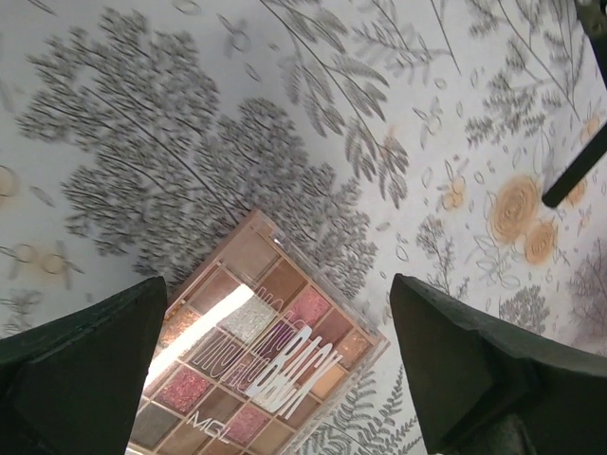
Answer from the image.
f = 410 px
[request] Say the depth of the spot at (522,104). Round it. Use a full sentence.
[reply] The spot at (522,104) is at a depth of 8 inches.
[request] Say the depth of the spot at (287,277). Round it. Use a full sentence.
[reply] The spot at (287,277) is at a depth of 7 inches.
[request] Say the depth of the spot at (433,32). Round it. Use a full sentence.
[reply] The spot at (433,32) is at a depth of 7 inches.
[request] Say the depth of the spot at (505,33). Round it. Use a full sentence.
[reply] The spot at (505,33) is at a depth of 8 inches.
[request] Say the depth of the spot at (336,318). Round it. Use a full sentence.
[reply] The spot at (336,318) is at a depth of 8 inches.
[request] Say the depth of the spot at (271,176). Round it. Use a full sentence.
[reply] The spot at (271,176) is at a depth of 6 inches.
